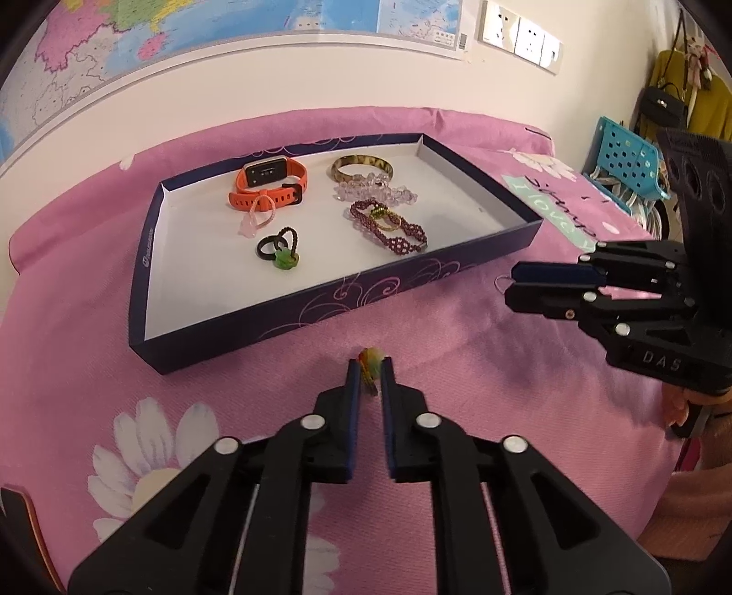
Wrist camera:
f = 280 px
### how far away is the point at (383, 502) from the camera in this shot
A rough figure will do. Tell me briefly.
Somewhere near 10 cm.

### how far away is the point at (420, 244) from the camera in this shot
A rough figure will do. Tell me briefly.
Somewhere near 20 cm.

### how far away is the point at (177, 354) from the camera in this shot
A rough figure will do. Tell me briefly.
Somewhere near 12 cm.

### how far away is the point at (377, 527) from the camera in this shot
A rough figure will do. Tell me briefly.
Somewhere near 9 cm.

### how far away is the point at (373, 435) from the camera in this shot
A rough figure will do. Tell me briefly.
Somewhere near 12 cm.

